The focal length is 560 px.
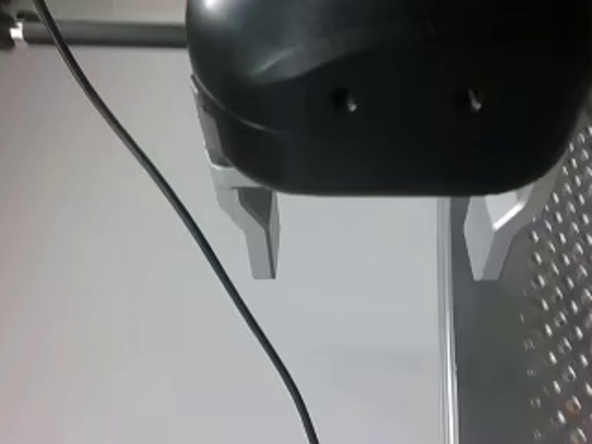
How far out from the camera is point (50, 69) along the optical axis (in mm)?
653

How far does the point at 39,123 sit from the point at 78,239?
0.562 feet

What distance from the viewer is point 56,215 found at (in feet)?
1.670

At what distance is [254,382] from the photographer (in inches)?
15.18

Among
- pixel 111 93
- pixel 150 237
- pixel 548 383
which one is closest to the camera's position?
pixel 548 383

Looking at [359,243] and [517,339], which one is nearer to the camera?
[517,339]

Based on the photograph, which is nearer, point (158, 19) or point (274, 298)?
point (274, 298)

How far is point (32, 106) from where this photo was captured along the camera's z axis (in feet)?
2.002

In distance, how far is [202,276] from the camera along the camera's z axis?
44.9cm

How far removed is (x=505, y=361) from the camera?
365mm

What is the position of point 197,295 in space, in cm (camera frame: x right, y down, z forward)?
(-7.6, 5.7, 43.8)

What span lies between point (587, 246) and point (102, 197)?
0.408 meters

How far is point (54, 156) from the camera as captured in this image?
559 mm

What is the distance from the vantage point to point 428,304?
403mm

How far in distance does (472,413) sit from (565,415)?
5.7 centimetres

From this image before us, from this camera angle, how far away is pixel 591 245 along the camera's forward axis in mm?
414

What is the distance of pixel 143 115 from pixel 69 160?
86 millimetres

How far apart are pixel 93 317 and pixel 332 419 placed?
0.201m

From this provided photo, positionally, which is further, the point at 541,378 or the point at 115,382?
the point at 115,382

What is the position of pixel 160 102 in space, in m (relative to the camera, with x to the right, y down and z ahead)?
(-0.141, -0.124, 0.604)

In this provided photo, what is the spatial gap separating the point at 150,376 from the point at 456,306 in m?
0.221

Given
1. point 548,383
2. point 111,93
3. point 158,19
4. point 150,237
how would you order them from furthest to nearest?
1. point 158,19
2. point 111,93
3. point 150,237
4. point 548,383

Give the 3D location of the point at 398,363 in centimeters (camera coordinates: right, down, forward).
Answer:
(7.0, 9.6, 37.6)
